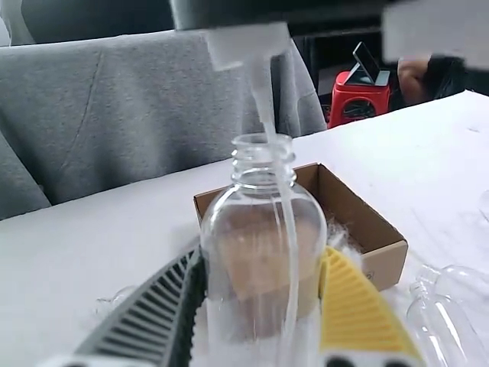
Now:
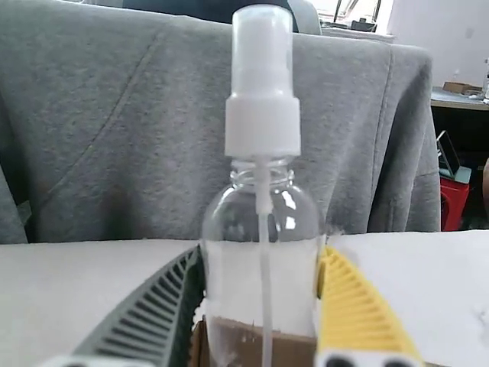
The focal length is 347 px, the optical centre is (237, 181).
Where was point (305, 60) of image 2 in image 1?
[197, 46]
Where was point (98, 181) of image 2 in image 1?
[88, 156]
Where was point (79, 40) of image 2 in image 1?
[53, 71]
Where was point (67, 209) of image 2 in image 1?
[73, 180]
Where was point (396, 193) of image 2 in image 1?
[287, 114]
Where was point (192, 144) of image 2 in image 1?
[142, 117]
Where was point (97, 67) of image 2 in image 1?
[68, 85]
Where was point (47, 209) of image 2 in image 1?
[60, 183]
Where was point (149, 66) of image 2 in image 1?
[100, 76]
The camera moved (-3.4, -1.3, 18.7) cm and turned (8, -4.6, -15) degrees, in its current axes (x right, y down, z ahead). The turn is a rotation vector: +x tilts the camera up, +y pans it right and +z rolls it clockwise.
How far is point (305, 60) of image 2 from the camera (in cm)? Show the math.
Match in image 1: (197, 46)
Lens distortion: small
Corrected for the turn = (197, 46) rotated by (-8, 4.6, 15) degrees = (254, 97)
Parallax in x = 254 - 305 = -51 px
Pixels from centre = 254 - 237 = 17 px
Depth = (focal length · move right - pixels from centre · move ahead) / parallax = (347 · (-3.4) - 17 · 18.7) / (-51) = (-1179.8 - 317.9) / (-51) = -1497.7 / (-51) = 29.4 cm
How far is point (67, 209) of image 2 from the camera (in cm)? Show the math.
Match in image 1: (73, 180)
Lens distortion: small
Corrected for the turn = (73, 180) rotated by (-8, 4.6, 15) degrees = (105, 190)
Parallax in x = 105 - 67 = 38 px
Pixels from centre = 105 - 237 = -132 px
Depth = (focal length · move right - pixels from centre · move ahead) / parallax = (347 · (-3.4) - (-132) · 18.7) / 38 = (-1179.8 - (-2468.4)) / 38 = 1288.6 / 38 = 33.9 cm
